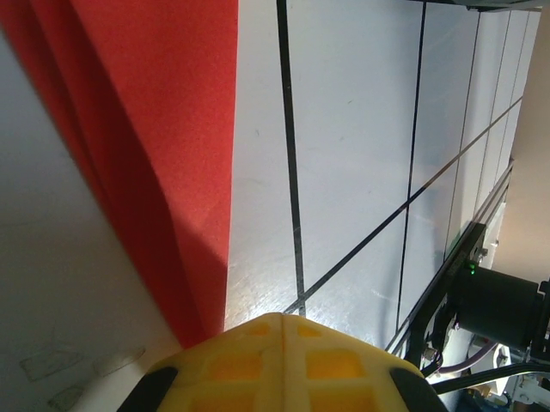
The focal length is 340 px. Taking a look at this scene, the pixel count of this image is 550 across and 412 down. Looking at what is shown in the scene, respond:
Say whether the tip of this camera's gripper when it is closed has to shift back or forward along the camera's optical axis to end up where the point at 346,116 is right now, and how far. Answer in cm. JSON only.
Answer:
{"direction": "forward", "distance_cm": 2.7}

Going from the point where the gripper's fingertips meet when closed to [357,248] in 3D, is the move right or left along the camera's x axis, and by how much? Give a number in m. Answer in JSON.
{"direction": "right", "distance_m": 0.037}

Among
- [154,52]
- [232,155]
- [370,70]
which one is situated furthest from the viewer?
[370,70]

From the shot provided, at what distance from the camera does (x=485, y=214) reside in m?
0.425

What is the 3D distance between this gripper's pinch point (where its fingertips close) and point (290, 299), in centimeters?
2.6

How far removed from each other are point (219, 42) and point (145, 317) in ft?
0.204

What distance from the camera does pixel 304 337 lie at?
3.01 inches

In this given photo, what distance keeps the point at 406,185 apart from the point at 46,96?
170 millimetres

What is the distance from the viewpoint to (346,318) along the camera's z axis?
16.1cm

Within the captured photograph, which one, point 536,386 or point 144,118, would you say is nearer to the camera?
point 144,118

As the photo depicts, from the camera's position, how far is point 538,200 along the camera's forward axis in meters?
0.531

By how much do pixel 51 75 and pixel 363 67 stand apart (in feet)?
0.334

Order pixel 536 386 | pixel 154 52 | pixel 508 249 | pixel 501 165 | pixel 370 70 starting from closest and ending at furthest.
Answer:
pixel 154 52, pixel 370 70, pixel 501 165, pixel 508 249, pixel 536 386

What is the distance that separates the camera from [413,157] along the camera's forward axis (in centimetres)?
18.2

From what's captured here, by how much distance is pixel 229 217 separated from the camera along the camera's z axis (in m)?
0.086

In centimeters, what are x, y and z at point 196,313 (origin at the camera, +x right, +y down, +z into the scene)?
(-1.9, 2.6, 8.4)

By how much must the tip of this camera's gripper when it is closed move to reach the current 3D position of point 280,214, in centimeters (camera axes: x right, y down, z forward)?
(0.1, -3.2, 1.1)

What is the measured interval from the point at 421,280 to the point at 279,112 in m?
0.209

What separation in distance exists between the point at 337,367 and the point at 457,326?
305 millimetres

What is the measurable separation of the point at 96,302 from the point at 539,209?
2.148 feet

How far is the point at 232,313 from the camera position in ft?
0.320

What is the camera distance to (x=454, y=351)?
1.265 feet

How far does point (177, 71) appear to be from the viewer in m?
0.066

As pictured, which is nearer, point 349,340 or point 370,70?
point 349,340

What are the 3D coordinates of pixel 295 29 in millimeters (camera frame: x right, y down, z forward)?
(6, -48, 91)

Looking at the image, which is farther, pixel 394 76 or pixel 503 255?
pixel 503 255

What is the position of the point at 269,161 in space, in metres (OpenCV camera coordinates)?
(-0.001, -0.013, 0.095)
